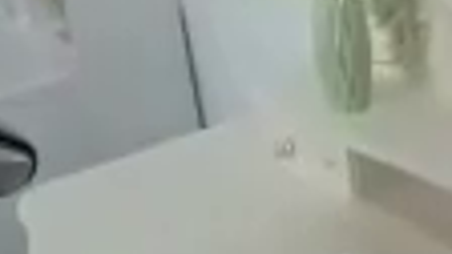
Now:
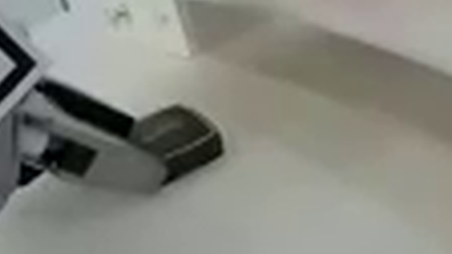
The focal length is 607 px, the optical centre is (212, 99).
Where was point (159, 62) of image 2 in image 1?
[319, 202]
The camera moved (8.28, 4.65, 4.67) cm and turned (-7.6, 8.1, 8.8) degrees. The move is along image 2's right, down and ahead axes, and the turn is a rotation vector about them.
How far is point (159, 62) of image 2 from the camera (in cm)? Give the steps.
Same point in image 1: (319, 202)
Lens distortion: small
With the camera's turn undone = (319, 202) rotated by (7.6, -8.1, -8.8) degrees = (240, 109)
Shift in x = 240 − 159 = 81 px
Pixels from centre = 240 − 212 = 28 px
Depth = (focal length × move right − pixels from centre × move ahead) / shift = (607 × 8.28 − 28 × 4.67) / 81 = (5025.96 − 130.76) / 81 = 4895.2 / 81 = 60.4 cm
